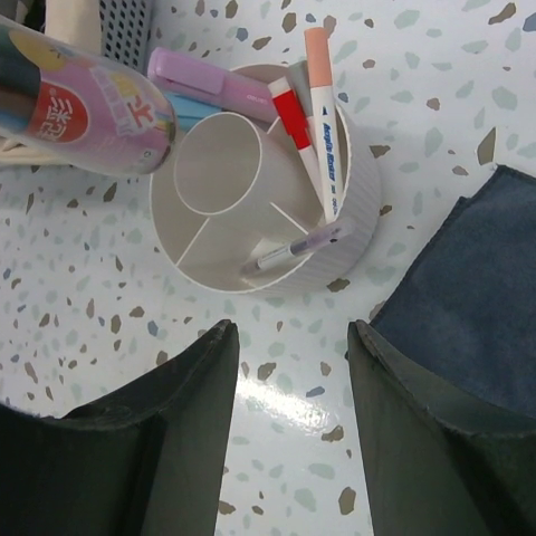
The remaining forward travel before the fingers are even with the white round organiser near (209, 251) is 124mm.
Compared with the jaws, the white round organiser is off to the left.
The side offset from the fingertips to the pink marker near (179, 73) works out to 70mm to the left.
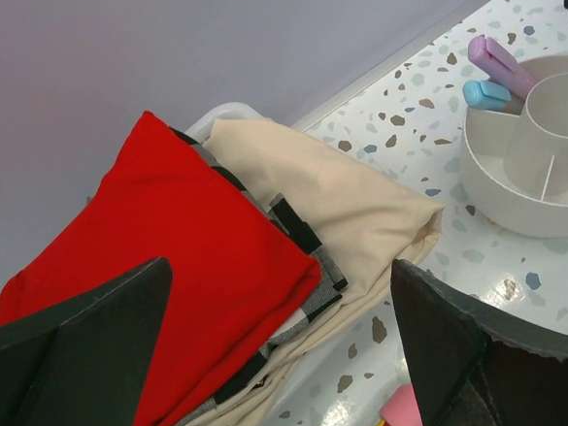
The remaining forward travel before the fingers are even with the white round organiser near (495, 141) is 198mm.
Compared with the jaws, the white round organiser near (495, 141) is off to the right.
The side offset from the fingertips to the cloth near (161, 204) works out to 101mm to the left.
